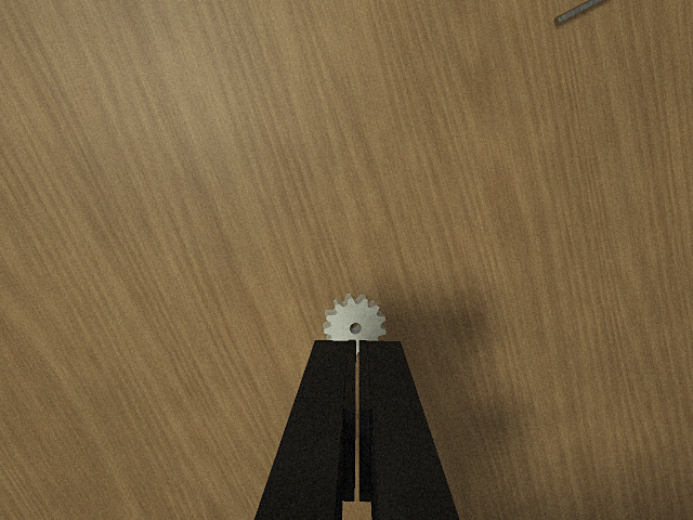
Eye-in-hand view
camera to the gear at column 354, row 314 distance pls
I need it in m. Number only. 0.196
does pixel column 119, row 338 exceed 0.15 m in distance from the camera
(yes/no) Yes
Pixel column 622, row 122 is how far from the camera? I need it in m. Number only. 0.206
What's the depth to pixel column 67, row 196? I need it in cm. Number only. 17.6
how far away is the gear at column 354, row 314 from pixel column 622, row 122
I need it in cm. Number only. 18.7
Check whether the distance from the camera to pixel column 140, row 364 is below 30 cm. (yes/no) Yes
